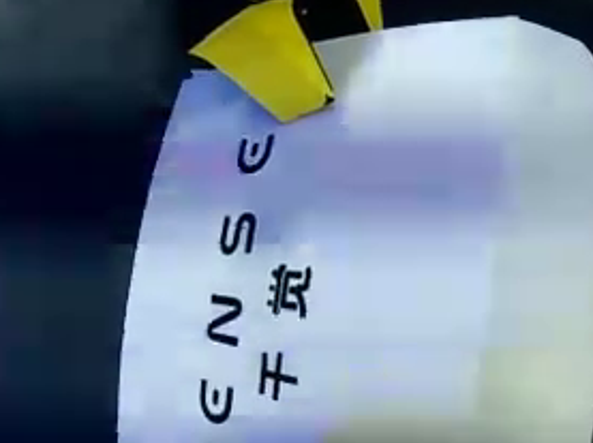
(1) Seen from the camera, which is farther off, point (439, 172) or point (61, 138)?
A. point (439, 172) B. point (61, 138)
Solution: B
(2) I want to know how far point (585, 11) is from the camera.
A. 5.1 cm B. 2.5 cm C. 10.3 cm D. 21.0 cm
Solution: D
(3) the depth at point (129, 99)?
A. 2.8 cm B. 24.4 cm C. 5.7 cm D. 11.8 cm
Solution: B
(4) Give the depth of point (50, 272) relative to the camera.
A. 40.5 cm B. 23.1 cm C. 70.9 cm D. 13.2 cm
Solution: B
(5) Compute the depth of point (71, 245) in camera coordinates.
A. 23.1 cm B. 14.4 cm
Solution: A
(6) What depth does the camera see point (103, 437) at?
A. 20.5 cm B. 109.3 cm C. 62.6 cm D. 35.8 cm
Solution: A
